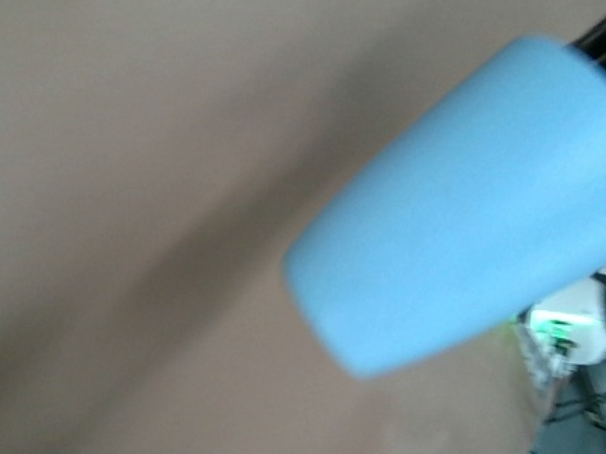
- closer one? the point at <573, 274> / the point at <324, 176>
- The point at <573, 274>.
- camera to the point at <426, 373> distance pls
I need it in m.
- 0.748 m.
- Let me know the depth of the point at <448, 25>. I need it in m.
- 0.811 m.
- in the picture how much farther away the point at <224, 249> is than the point at <28, 150>
I need it in m.
- 0.120 m.
- Distance, the point at <28, 150> to the point at <448, 25>? I need it in m.
- 0.622 m.
